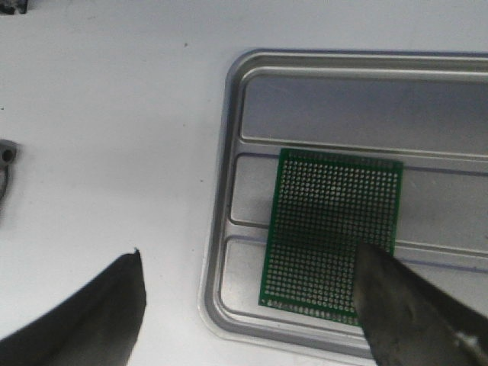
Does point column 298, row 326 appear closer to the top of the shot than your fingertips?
No.
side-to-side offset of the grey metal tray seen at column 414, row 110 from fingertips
From here, 8.3 centimeters to the right.
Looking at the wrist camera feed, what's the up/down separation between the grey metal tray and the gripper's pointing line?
3.4 centimeters up in the wrist view.
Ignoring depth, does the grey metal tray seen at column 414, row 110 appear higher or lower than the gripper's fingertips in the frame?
The grey metal tray seen at column 414, row 110 is higher in the frame.
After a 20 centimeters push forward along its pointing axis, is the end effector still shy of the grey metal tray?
No.
